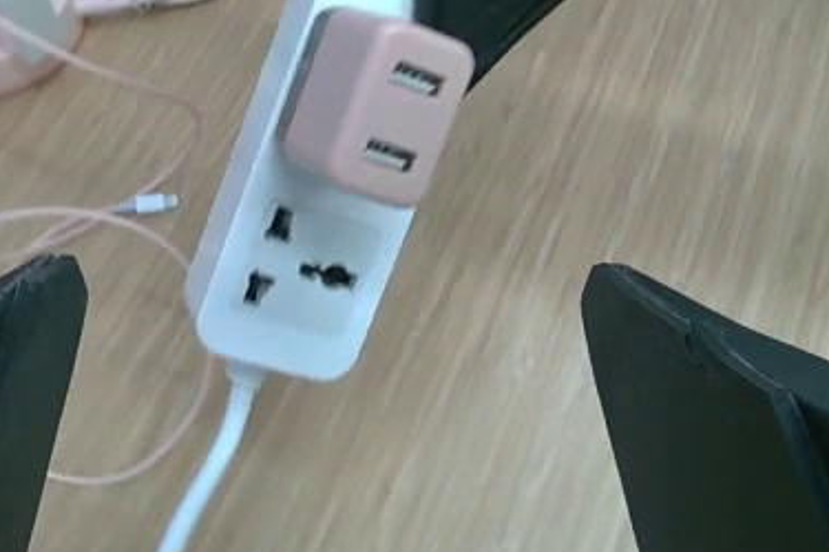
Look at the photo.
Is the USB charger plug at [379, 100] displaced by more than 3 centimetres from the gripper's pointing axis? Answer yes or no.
No.
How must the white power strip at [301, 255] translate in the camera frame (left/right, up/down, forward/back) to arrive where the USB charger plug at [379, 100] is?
Right by 1.9 centimetres, then up by 3.7 centimetres, then back by 4.6 centimetres.
